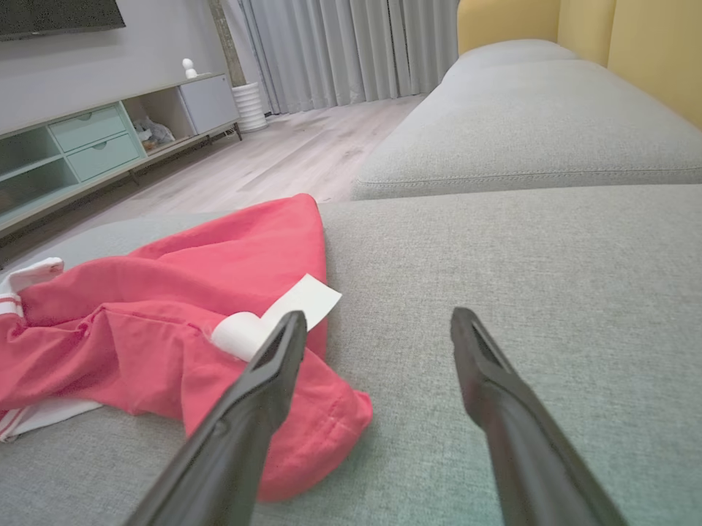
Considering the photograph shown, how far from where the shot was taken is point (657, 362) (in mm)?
145

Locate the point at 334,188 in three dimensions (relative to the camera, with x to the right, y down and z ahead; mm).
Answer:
(-71, -330, 1635)

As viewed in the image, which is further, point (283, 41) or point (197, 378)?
point (283, 41)

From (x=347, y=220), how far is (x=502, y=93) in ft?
2.174

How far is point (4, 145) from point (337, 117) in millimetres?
2163

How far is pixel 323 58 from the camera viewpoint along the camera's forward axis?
3.592 metres

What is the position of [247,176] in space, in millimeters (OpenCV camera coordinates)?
(-571, -477, 2074)

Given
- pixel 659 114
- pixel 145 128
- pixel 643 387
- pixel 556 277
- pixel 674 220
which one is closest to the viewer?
pixel 643 387

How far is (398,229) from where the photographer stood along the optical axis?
0.304 metres

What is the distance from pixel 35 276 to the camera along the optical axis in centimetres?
25.1

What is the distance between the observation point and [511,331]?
0.584ft

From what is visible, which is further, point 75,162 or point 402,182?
point 75,162

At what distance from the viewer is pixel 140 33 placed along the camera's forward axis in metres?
2.618

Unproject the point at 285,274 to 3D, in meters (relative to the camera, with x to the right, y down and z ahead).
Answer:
(-0.038, 0.007, 0.215)

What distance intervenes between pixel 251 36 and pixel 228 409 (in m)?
4.364

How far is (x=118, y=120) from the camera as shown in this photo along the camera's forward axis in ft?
6.909

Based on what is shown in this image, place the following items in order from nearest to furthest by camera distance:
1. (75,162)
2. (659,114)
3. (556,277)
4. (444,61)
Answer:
(556,277)
(659,114)
(75,162)
(444,61)

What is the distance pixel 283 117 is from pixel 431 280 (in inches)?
150.71

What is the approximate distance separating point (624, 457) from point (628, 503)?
0.055ft

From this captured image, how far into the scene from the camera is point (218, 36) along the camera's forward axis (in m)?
3.172

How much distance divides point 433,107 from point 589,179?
477 millimetres

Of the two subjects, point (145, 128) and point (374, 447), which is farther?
point (145, 128)

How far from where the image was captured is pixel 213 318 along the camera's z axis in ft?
0.582
